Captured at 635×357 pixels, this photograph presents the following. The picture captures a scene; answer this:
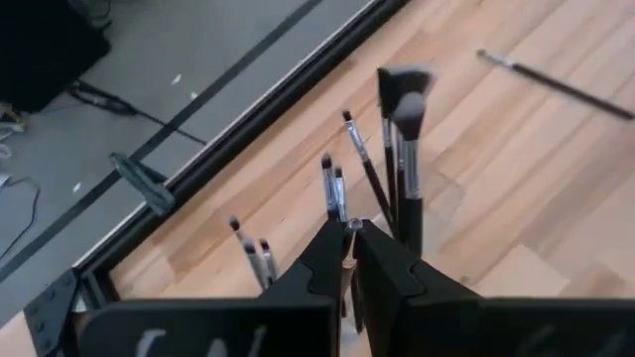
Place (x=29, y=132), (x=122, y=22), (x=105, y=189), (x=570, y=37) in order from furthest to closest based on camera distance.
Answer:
(x=122, y=22) → (x=29, y=132) → (x=105, y=189) → (x=570, y=37)

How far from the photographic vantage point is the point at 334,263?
73mm

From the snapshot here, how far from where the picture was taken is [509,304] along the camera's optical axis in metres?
0.035

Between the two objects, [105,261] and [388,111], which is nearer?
[388,111]

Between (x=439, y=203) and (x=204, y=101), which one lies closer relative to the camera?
(x=439, y=203)

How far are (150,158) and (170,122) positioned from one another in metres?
0.204

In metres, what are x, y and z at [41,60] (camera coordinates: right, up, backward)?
(-1.505, 0.650, -1.717)

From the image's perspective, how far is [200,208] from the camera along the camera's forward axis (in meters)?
0.341

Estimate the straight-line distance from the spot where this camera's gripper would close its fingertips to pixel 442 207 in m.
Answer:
0.198

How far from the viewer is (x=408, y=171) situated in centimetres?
21.5

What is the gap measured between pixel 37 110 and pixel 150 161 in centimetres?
91.3

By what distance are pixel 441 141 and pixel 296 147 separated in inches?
5.68

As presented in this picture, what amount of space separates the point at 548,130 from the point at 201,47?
6.016 feet

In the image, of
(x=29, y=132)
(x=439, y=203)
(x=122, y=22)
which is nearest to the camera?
(x=439, y=203)

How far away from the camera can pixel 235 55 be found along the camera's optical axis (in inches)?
65.63

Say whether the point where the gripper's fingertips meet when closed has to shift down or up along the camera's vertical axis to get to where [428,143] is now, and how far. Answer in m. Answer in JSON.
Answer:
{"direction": "up", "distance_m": 0.055}

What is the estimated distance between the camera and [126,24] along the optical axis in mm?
1982

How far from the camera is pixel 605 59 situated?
29.4 cm

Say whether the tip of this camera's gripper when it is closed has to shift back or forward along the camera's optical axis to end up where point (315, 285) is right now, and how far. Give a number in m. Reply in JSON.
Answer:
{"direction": "back", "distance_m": 0.046}

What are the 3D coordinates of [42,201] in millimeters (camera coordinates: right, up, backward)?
(-1411, -104, -1613)

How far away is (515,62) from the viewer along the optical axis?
31.3 cm

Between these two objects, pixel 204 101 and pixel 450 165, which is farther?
pixel 204 101

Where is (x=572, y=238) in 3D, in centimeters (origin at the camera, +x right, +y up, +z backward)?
(19.8, -4.5, -24.9)

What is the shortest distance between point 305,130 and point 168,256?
0.634ft

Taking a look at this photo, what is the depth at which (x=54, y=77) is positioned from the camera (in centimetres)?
180.3

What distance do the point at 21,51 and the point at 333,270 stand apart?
2.298 metres

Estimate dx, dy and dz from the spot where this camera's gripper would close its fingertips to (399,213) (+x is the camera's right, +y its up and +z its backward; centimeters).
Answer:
(4.8, -0.5, -12.7)
